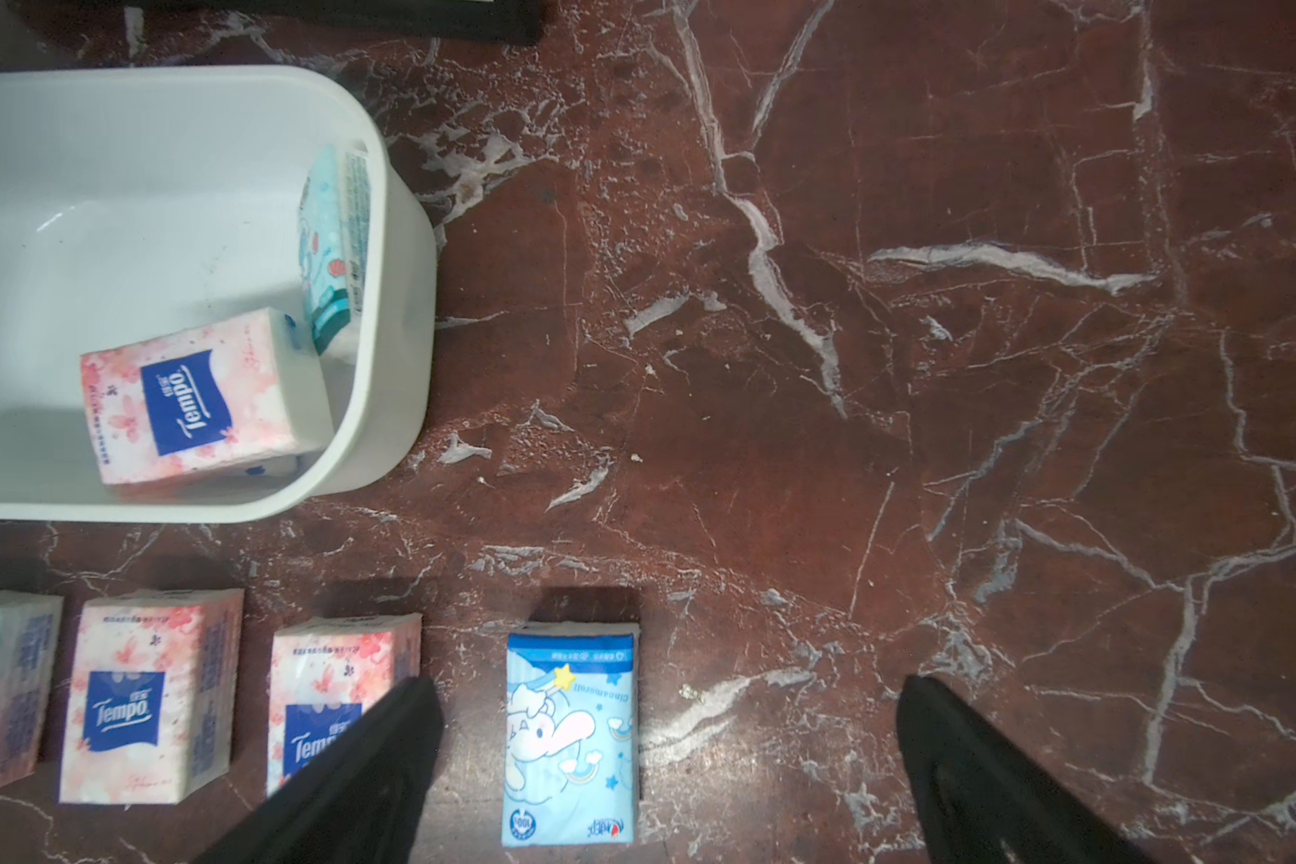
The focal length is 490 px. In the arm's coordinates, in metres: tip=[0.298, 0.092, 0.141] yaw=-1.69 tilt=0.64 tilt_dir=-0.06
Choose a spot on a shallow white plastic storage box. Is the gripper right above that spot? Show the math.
Shallow white plastic storage box: at (145, 170)
Spot straight below the gripper: (679, 594)
Gap right in the picture ~ -0.259 m
Gap up in the picture ~ 0.186 m
Picture right, in the arm's axes = (cos(yaw), sin(yaw)) = (cos(-1.69), sin(-1.69)) = (-0.119, -0.993)
Picture up, in the arm's axes = (-sin(yaw), cos(yaw)) = (0.993, -0.119)
Move = gap right * picture right + gap up * picture up = -0.259 * (-0.119, -0.993) + 0.186 * (0.993, -0.119) = (0.216, 0.235) m
Goal = tip + move = (0.298, 0.092) + (0.216, 0.235) = (0.514, 0.327) m
Length of the move = sqrt(0.216**2 + 0.235**2) = 0.319 m
Lined up (within 0.02 m)? 0.319 >= 0.02, so no
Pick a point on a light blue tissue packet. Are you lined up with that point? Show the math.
Light blue tissue packet: at (569, 709)
Spot straight below the gripper: (679, 594)
Gap right in the picture ~ -0.043 m
Gap up in the picture ~ -0.037 m
Picture right, in the arm's axes = (cos(yaw), sin(yaw)) = (cos(-1.69), sin(-1.69)) = (-0.119, -0.993)
Picture up, in the arm's axes = (-sin(yaw), cos(yaw)) = (0.993, -0.119)
Move = gap right * picture right + gap up * picture up = -0.043 * (-0.119, -0.993) + (-0.037) * (0.993, -0.119) = (-0.032, 0.047) m
Goal = tip + move = (0.298, 0.092) + (-0.032, 0.047) = (0.266, 0.139) m
Length of the move = sqrt((-0.032)**2 + 0.047**2) = 0.057 m
Lined up (within 0.02 m)? 0.057 >= 0.02, so no
